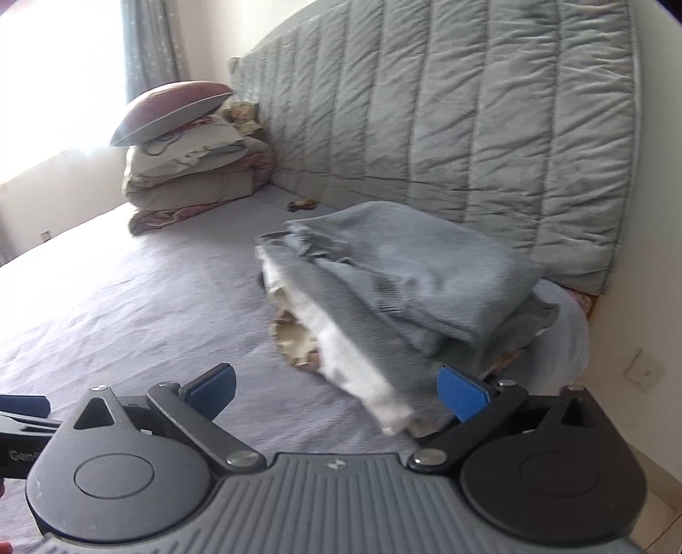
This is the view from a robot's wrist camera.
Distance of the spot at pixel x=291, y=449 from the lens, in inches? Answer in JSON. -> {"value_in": 11.0}
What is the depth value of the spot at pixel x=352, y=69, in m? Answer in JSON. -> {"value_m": 0.645}
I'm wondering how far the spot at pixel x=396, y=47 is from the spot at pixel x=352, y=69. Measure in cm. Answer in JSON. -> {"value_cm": 14.9}
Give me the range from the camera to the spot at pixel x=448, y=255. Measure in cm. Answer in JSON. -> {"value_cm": 32.4}
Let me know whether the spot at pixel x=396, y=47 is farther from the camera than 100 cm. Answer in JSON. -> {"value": false}
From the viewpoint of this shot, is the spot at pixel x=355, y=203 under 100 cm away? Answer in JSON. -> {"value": true}
